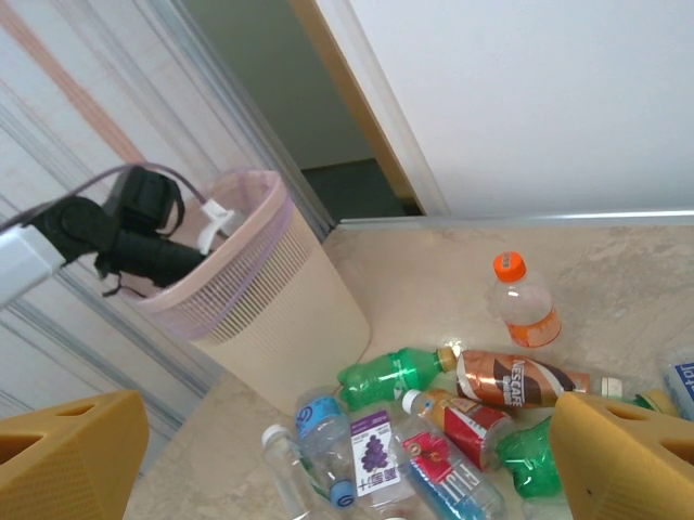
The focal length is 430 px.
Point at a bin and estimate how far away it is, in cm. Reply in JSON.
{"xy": [278, 314], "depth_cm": 54.6}
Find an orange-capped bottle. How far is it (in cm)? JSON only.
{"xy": [518, 298], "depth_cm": 45.1}
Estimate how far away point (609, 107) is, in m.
0.593
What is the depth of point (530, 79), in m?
0.625
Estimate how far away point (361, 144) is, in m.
3.050
